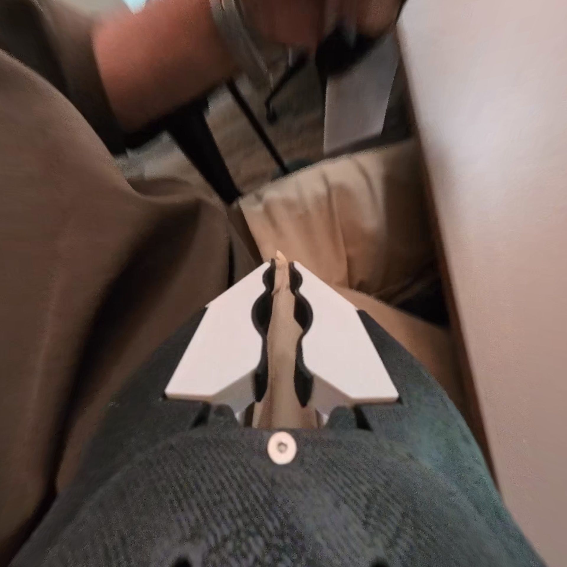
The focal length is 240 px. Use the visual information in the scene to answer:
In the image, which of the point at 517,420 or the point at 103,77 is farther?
the point at 103,77

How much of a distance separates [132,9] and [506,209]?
0.337 meters

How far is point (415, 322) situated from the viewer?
17.4 centimetres

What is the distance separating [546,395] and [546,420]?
11mm

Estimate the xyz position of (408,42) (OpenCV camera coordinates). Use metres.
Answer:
(0.107, -0.206, 0.204)

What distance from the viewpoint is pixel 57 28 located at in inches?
8.17

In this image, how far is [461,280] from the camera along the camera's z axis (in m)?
0.141

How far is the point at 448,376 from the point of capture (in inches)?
5.76

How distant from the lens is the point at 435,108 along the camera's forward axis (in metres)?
0.177

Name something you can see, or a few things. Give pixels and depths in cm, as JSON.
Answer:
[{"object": "desk", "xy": [490, 184], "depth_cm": 14.8}]

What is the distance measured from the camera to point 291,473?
46 mm

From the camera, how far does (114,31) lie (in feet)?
0.705

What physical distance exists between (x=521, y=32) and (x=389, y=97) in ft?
2.333

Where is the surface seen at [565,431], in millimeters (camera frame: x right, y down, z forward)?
(128, 67, 108)

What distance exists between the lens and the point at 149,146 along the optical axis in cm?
180.1

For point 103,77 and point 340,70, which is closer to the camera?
point 340,70

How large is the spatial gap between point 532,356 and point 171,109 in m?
0.368

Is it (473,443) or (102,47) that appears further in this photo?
(102,47)
